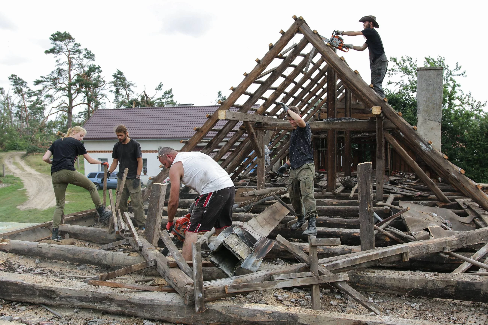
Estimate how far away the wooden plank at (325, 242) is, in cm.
292.0
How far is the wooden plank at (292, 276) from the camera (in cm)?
293.4
